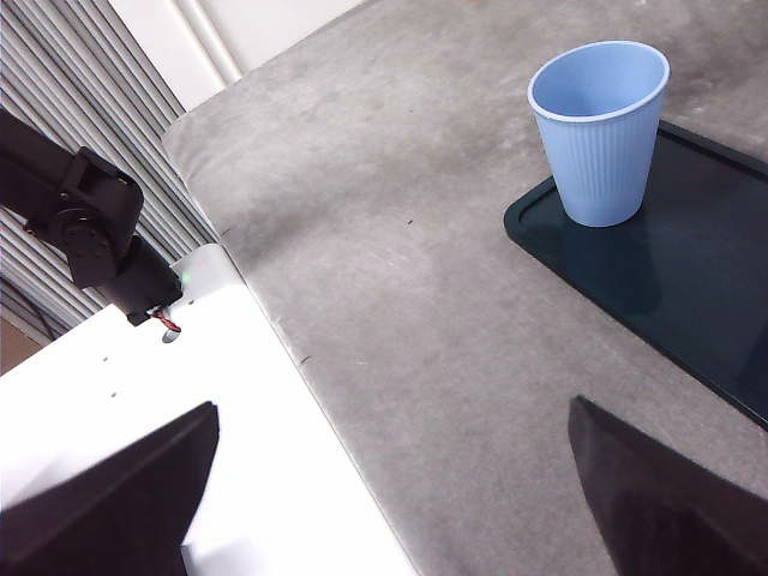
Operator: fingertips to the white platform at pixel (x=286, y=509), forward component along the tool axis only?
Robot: 17.4 cm
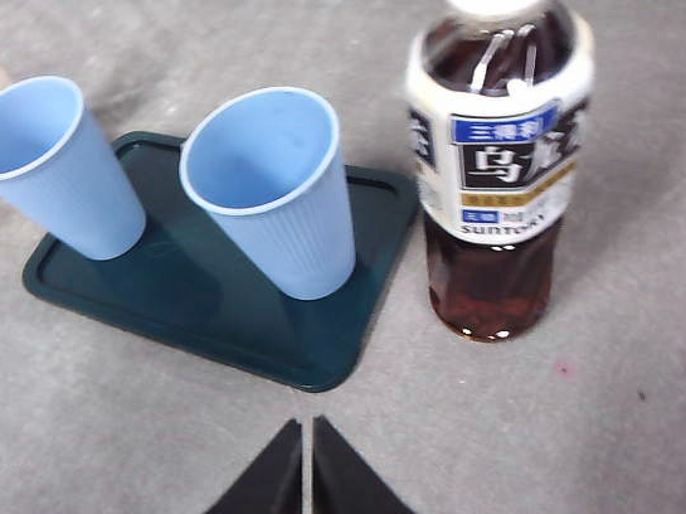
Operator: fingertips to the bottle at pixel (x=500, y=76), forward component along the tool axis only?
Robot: 8.8 cm
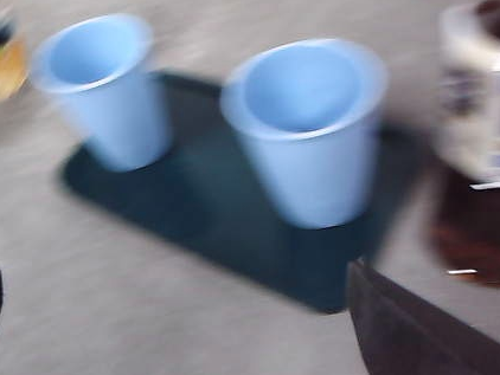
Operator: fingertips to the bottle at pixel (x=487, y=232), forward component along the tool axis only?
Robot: 14.6 cm
